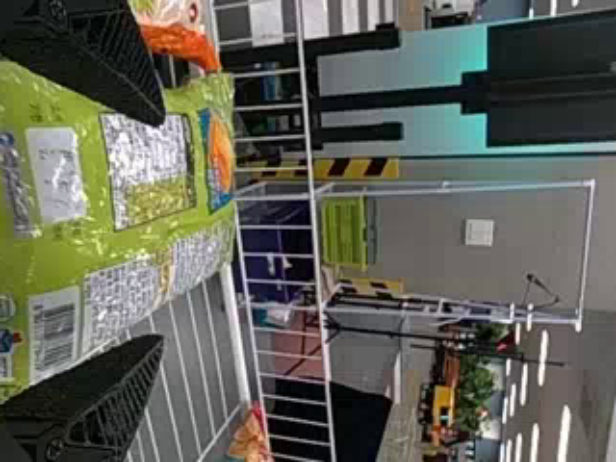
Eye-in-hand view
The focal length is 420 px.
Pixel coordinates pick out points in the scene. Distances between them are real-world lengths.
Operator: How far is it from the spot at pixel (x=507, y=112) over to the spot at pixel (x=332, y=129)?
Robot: About 0.63 metres
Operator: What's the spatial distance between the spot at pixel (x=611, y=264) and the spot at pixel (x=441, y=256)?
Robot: About 0.72 metres
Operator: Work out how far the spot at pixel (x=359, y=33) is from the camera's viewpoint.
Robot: About 1.41 metres
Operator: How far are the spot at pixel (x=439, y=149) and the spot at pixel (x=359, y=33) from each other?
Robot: About 0.72 metres
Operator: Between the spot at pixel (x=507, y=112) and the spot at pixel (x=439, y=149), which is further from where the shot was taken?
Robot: The spot at pixel (x=439, y=149)
